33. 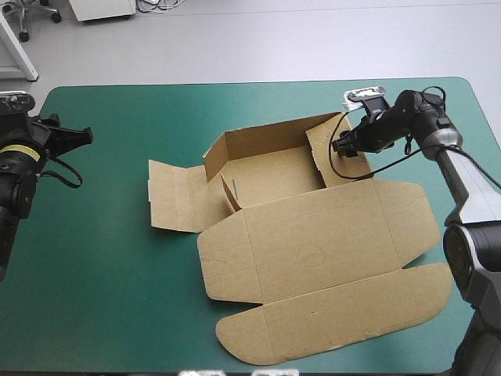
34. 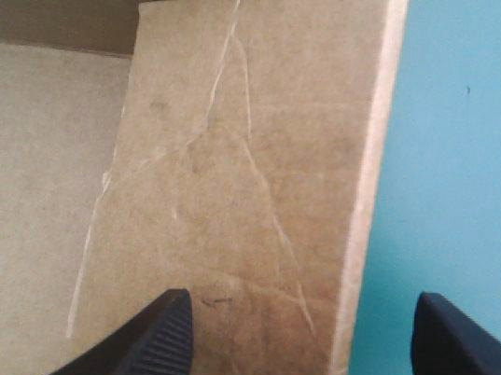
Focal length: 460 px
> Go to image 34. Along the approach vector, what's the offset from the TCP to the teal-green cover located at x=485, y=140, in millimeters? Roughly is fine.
It's 102 millimeters.
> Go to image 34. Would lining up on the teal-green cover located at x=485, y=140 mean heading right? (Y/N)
Y
